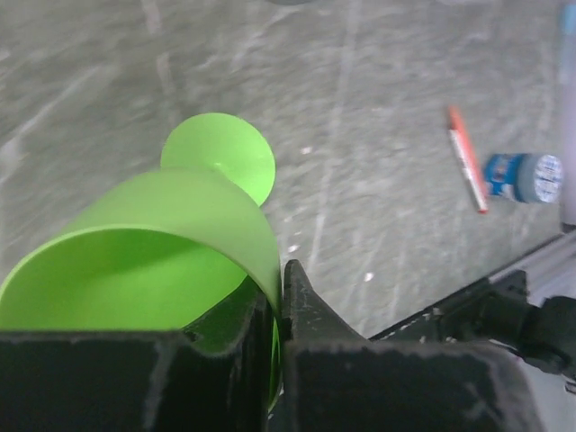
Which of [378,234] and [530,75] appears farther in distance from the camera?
[530,75]

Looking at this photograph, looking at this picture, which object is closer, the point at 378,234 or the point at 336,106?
the point at 336,106

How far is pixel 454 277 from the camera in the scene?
19.93 inches

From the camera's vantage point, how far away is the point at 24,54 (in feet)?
0.840

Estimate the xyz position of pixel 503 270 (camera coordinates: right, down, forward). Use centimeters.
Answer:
(32.1, 8.1, 56.5)

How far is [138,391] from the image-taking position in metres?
0.032

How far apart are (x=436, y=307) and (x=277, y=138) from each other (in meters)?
0.310

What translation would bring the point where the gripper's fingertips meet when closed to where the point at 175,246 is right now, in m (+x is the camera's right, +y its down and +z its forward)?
(-0.046, -0.005, 0.019)

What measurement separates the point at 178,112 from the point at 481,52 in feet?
1.301

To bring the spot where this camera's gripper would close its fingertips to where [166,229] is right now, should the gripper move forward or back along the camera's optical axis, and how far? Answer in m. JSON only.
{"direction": "back", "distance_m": 0.051}

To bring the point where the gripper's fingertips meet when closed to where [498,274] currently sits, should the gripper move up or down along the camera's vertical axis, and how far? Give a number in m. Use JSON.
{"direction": "down", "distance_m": 0.068}

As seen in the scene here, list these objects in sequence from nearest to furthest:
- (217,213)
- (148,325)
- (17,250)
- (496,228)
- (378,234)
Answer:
1. (217,213)
2. (148,325)
3. (17,250)
4. (378,234)
5. (496,228)

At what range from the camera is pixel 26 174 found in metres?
0.264

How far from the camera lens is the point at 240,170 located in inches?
9.89

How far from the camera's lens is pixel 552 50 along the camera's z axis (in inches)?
22.43

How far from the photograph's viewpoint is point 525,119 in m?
0.552

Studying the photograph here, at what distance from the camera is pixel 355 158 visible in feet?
1.319

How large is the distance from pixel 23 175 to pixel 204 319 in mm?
241

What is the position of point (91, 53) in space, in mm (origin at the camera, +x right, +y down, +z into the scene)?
(-138, -114, 275)

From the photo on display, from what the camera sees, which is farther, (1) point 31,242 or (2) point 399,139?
(2) point 399,139

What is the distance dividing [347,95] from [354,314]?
0.232 meters

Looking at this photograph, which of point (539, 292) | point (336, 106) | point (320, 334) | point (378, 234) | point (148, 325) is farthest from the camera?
point (539, 292)

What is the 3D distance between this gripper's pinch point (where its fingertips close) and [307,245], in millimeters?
235

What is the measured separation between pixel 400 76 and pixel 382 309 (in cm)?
26.1

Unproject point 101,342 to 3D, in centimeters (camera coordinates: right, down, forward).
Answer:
(-1.6, 1.1, 3.4)

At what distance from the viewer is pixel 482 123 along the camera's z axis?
50.2 cm

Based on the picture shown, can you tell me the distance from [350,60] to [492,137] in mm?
256
